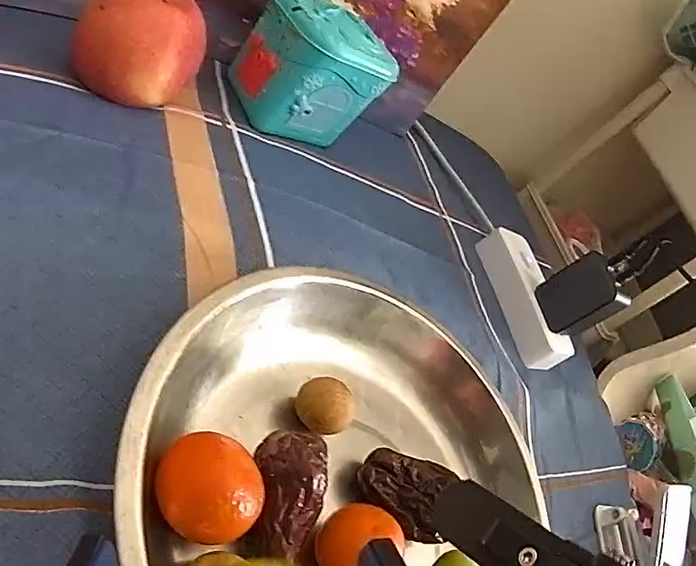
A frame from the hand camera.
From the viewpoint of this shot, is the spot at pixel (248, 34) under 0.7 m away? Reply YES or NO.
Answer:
YES
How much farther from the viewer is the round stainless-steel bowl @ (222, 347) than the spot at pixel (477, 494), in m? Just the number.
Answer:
0.065
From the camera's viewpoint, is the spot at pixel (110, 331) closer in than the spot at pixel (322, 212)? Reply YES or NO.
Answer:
YES
